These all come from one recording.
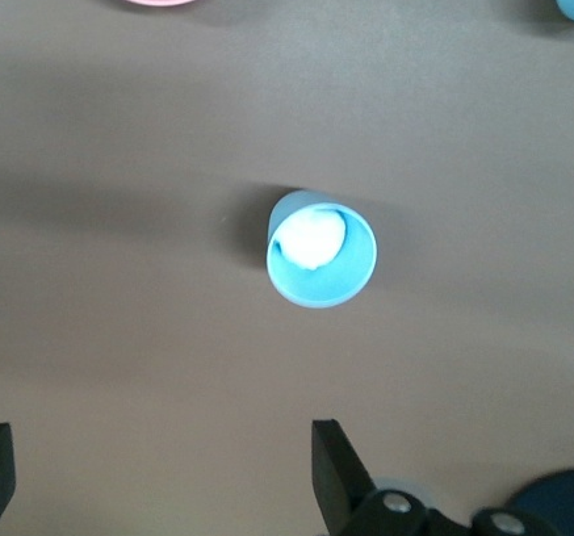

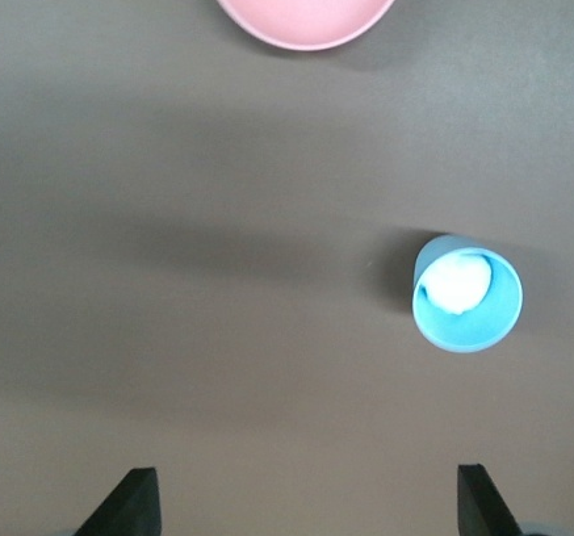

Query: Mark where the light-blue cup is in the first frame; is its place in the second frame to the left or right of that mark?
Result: right
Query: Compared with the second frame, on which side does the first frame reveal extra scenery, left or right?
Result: right
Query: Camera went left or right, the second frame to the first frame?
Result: right
